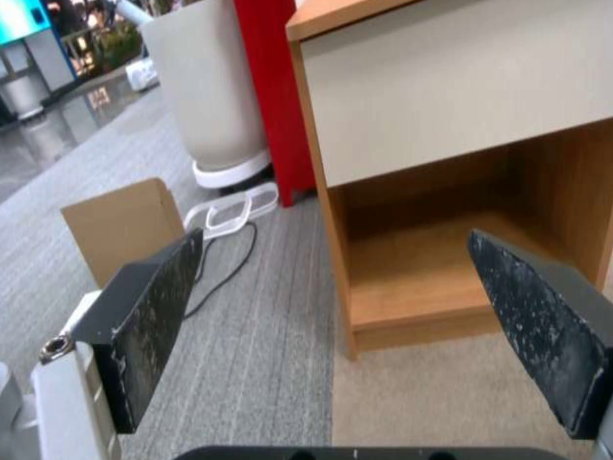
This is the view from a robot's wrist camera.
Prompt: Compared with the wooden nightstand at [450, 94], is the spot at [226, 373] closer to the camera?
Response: no

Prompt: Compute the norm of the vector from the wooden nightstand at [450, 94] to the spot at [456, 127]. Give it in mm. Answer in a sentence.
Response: The distance separating the wooden nightstand at [450, 94] and the spot at [456, 127] is roughly 33 mm.

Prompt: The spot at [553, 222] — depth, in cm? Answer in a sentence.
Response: Along the camera's viewing axis, the spot at [553, 222] is 56.0 cm out.

